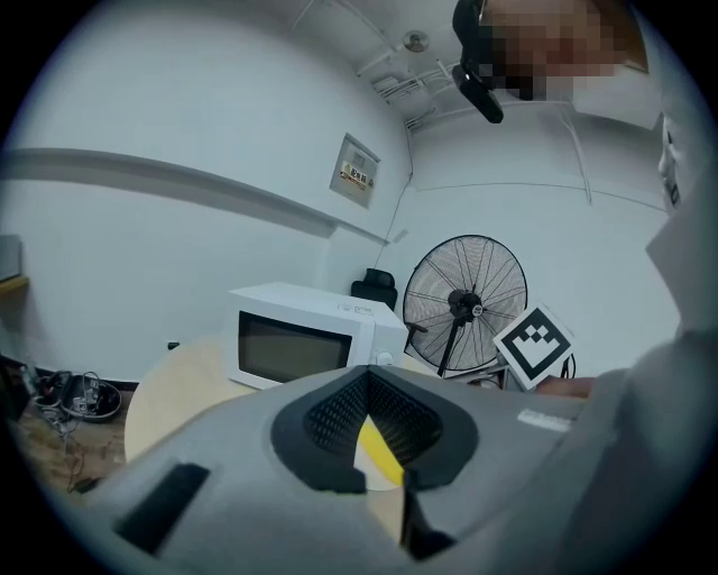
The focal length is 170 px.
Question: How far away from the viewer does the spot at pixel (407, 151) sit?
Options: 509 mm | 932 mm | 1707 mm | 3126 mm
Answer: 1707 mm

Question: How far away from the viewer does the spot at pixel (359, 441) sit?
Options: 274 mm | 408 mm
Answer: 274 mm

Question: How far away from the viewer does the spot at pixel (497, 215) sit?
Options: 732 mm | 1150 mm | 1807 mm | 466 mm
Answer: 1150 mm

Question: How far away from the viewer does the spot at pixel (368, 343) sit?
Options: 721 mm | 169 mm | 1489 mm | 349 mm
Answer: 349 mm

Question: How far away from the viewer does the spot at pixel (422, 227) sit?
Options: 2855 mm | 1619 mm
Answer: 1619 mm

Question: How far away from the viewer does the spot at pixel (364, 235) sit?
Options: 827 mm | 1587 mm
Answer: 1587 mm

